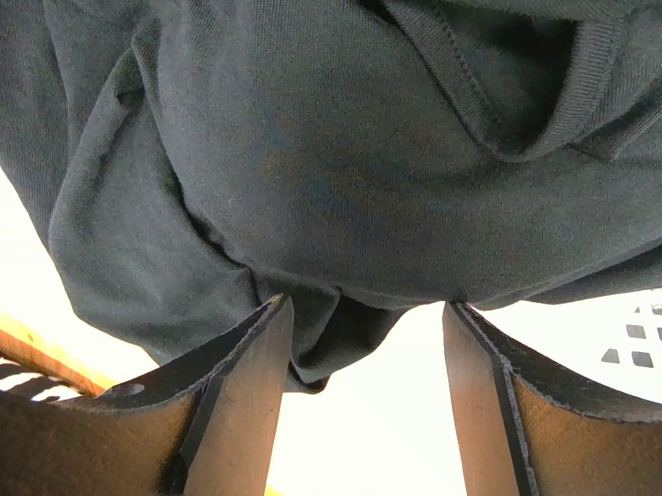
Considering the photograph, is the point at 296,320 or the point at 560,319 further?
the point at 560,319

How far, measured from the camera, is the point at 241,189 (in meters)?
0.129

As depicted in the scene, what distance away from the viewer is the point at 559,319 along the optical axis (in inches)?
9.00

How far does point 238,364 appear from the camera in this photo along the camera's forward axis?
0.297 feet

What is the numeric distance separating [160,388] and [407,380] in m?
0.244

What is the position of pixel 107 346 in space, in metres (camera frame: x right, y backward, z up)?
(-0.199, -0.416, -0.089)

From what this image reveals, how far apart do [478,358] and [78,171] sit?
13.6 centimetres

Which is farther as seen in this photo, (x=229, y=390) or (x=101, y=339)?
(x=101, y=339)

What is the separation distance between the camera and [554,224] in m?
0.120

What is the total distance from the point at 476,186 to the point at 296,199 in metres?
0.049

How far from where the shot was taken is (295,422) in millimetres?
354

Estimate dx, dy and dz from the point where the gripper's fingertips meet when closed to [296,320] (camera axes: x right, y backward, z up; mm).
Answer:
(-24, -13, -6)

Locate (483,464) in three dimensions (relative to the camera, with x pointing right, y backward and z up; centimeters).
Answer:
(3.3, -9.2, -4.6)

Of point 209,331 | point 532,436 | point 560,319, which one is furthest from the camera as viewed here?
point 560,319

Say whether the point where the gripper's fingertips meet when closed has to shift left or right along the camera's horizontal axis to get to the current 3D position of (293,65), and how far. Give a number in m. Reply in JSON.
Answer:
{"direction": "left", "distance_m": 0.021}

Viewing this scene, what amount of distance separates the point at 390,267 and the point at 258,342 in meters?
0.047

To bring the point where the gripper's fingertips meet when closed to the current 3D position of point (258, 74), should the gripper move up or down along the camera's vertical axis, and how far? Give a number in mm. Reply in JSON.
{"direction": "up", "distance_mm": 63}

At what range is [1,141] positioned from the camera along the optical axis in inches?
6.34

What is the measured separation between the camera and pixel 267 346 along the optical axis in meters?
0.114

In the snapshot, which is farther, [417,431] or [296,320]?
[417,431]

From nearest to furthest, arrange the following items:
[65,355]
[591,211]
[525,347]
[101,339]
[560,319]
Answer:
[525,347], [591,211], [560,319], [101,339], [65,355]

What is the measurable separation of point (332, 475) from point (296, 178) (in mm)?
312

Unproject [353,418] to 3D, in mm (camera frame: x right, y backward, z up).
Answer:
(17, -329, -126)

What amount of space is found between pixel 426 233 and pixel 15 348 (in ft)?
1.639

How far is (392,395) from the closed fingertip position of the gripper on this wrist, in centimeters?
18.0

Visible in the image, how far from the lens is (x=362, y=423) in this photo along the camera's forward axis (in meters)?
0.326

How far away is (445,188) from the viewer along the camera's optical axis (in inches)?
4.63
